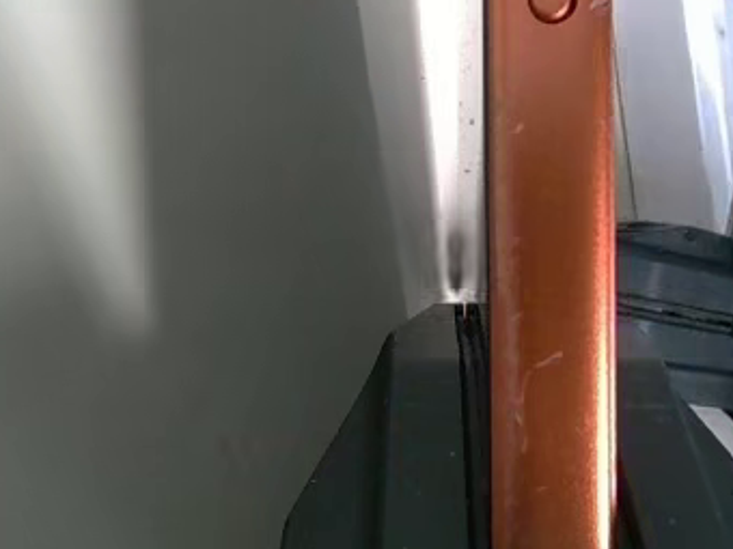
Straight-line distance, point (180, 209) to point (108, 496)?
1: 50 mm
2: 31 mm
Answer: 2
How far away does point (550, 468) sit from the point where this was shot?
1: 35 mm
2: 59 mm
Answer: 2
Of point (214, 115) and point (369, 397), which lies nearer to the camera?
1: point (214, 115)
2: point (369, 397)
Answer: 2
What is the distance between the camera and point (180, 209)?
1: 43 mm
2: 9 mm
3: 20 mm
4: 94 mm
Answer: 4
